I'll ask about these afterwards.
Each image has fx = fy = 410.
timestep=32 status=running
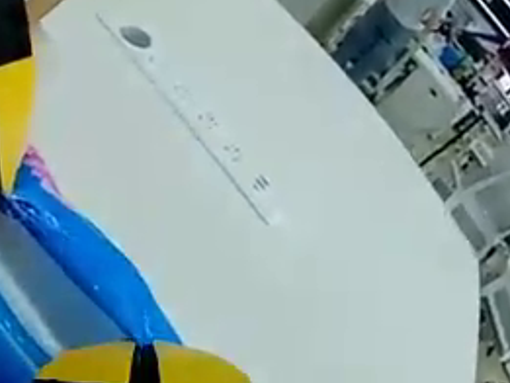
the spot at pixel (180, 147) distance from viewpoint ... 15 inches
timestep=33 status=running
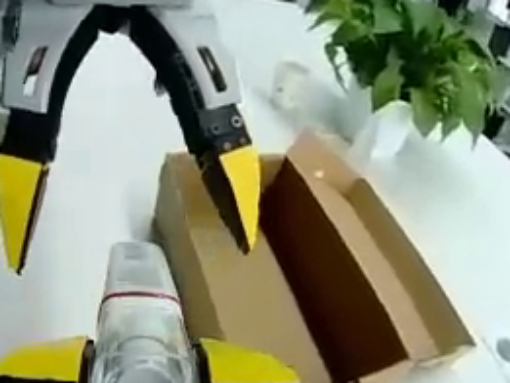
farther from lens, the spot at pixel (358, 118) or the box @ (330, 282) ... the spot at pixel (358, 118)
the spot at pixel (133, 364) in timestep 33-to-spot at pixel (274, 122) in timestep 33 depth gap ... 26 inches
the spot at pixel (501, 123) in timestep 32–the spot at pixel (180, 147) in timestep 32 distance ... 124 inches
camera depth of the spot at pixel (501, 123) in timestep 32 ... 109 inches
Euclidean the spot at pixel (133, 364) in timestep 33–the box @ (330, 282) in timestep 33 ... 14 inches
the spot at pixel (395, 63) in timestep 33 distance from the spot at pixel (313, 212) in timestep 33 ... 13 inches
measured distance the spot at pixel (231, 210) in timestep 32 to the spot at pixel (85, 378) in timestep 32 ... 12 inches
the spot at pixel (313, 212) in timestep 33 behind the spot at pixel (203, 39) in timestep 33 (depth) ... 10 inches
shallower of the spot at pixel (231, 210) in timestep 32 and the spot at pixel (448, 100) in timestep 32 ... the spot at pixel (231, 210) in timestep 32
